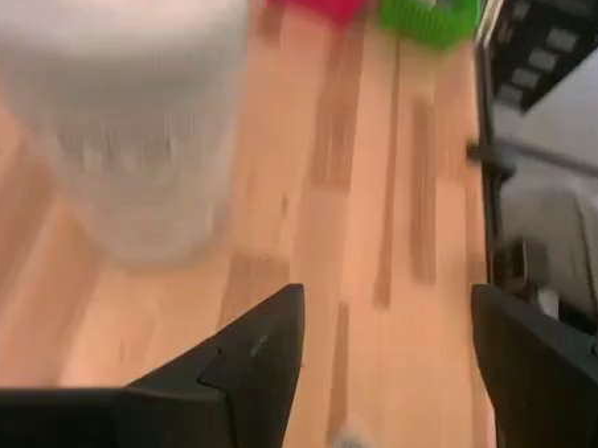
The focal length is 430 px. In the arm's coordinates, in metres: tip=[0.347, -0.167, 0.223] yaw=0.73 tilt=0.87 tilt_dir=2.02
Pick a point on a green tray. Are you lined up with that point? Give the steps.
Green tray: pixel (437, 25)
Spot straight below the gripper: (271, 398)
Gap right in the image ~ 0.140 m
Gap up in the image ~ 0.382 m
Image right, in the arm's axes = (cos(yaw), sin(yaw)) = (cos(0.73), sin(0.73)) = (0.745, 0.667)
Image up, in the arm's axes = (-sin(yaw), cos(yaw)) = (-0.667, 0.745)
Move = gap right * image right + gap up * image up = 0.140 * (0.745, 0.667) + 0.382 * (-0.667, 0.745) = (-0.150, 0.378) m
Goal = tip + move = (0.347, -0.167) + (-0.150, 0.378) = (0.197, 0.211) m
Distance to move = sqrt((-0.150)**2 + 0.378**2) = 0.407 m
Lined up (within 0.02 m)? 0.407 >= 0.02, so no
